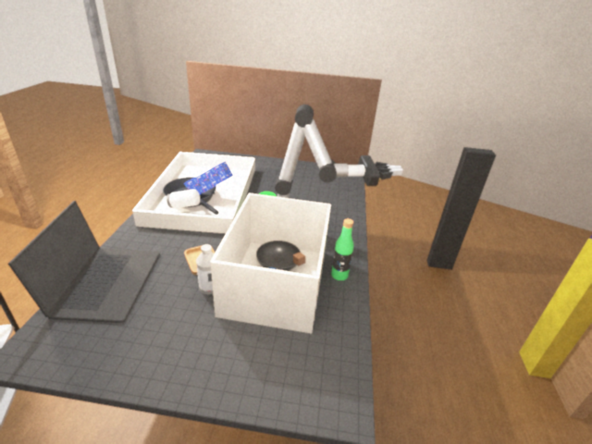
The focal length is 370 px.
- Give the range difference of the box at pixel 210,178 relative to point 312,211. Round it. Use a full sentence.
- In this image, the box at pixel 210,178 is behind point 312,211 by roughly 0.3 m.
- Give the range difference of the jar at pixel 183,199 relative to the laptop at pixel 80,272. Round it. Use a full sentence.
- In this image, the jar at pixel 183,199 is behind the laptop at pixel 80,272 by roughly 0.3 m.
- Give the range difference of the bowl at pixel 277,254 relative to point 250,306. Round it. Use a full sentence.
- In this image, the bowl at pixel 277,254 is behind point 250,306 by roughly 0.3 m.
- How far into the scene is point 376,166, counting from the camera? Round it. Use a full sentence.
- The distance from the camera to point 376,166 is 1.4 m.
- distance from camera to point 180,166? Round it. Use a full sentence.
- The depth of point 180,166 is 2.0 m.
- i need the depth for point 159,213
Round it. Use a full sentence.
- The distance between the lens and point 159,213 is 1.5 m.
